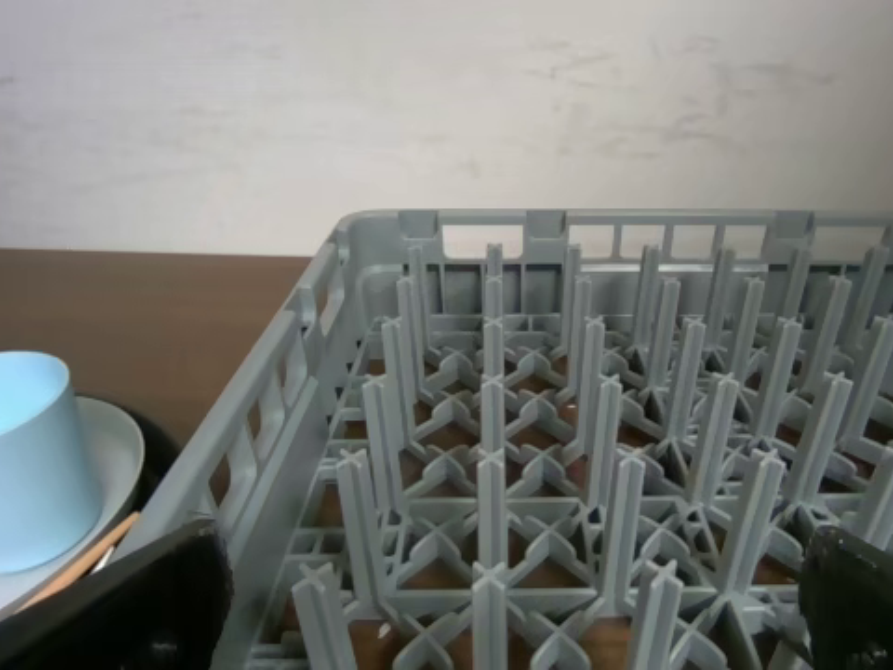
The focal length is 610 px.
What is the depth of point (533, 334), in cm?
45.4
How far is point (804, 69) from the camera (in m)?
0.53
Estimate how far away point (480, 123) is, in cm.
56.6
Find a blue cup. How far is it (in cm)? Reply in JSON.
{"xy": [12, 490], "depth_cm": 25.5}
